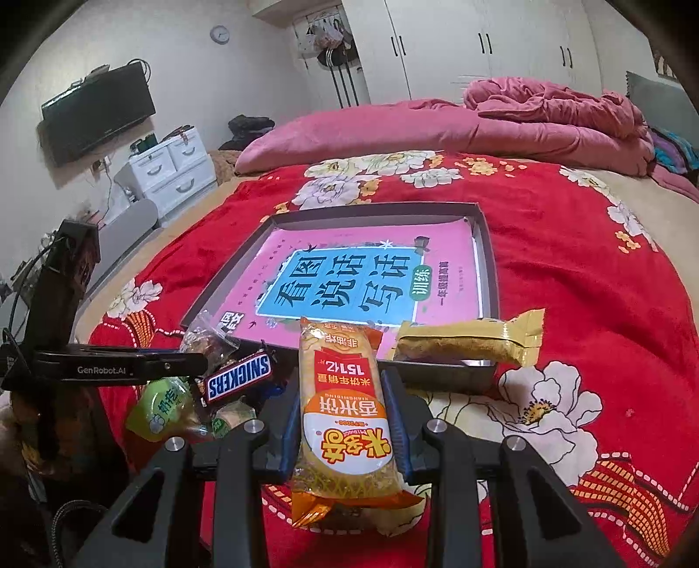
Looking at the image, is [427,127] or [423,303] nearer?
[423,303]

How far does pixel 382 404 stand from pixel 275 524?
125mm

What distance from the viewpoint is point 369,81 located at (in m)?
1.898

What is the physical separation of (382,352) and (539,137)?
2.245 feet

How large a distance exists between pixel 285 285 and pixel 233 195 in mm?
424

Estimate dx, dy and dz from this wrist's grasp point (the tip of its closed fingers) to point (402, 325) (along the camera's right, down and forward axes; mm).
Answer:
(44, -21, 84)

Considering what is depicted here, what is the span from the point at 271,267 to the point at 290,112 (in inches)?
121.76

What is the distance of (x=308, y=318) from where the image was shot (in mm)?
258

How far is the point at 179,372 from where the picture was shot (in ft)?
0.567

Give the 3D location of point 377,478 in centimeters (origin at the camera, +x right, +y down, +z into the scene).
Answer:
(1.0, 5.6, 7.4)

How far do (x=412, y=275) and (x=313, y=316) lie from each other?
106 mm

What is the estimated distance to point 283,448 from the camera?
0.236 ft

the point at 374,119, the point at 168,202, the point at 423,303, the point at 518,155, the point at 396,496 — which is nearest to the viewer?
the point at 396,496

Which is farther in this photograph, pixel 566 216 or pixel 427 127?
pixel 427 127

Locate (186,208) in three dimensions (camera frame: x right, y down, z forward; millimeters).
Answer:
(-977, -594, 1351)

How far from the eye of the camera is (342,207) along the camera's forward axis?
0.354m

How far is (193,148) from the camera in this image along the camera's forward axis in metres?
1.287

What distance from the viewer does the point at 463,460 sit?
0.197 feet

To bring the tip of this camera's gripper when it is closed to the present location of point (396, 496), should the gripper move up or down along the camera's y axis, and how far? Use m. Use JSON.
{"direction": "down", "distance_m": 0.029}

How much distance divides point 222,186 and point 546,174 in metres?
0.974

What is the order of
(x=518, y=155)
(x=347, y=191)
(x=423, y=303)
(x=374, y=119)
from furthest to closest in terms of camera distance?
(x=374, y=119)
(x=518, y=155)
(x=347, y=191)
(x=423, y=303)

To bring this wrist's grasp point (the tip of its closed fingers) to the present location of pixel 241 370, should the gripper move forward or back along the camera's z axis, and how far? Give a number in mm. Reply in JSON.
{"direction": "forward", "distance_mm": 59}

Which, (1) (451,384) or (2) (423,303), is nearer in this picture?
(1) (451,384)

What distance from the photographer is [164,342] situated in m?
0.268

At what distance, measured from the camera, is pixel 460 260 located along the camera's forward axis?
0.851ft

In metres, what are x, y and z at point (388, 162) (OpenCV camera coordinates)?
(0.089, -0.308, 0.512)

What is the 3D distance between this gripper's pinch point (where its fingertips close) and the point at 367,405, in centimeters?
3.2
